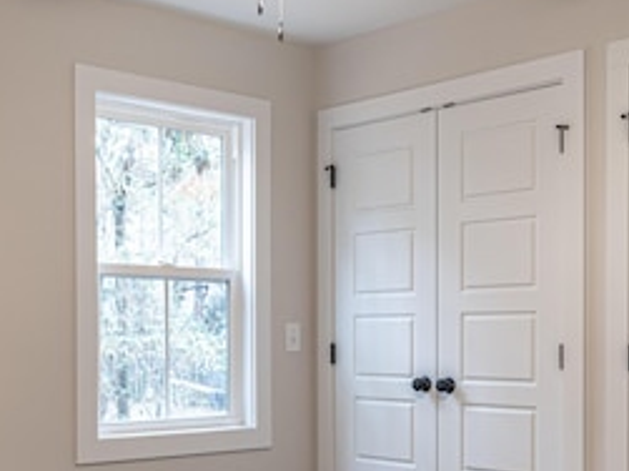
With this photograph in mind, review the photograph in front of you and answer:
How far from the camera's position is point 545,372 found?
363cm

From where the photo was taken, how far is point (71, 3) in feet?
12.7

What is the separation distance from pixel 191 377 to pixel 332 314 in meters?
0.74

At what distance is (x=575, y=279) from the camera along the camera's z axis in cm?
354

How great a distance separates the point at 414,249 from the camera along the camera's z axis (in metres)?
4.13

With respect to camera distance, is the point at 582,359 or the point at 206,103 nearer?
the point at 582,359

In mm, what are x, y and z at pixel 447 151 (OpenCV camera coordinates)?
(560, -345, 4048)

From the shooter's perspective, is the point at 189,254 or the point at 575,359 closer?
the point at 575,359

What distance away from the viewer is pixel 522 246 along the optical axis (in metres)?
3.75

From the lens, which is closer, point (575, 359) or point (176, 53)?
point (575, 359)

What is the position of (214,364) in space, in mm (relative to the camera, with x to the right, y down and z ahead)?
(-453, 588, 4265)

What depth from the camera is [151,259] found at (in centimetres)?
409

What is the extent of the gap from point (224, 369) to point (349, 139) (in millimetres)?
1212

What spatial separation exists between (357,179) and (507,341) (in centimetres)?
110

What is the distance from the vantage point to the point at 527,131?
12.4 feet

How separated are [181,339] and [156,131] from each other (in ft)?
2.97

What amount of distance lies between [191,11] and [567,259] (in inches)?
74.6

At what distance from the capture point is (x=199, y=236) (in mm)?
4278

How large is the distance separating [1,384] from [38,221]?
64 cm

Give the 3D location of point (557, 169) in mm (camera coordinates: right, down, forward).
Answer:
(931, -247, 3660)

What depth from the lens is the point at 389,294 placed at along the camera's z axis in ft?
13.8
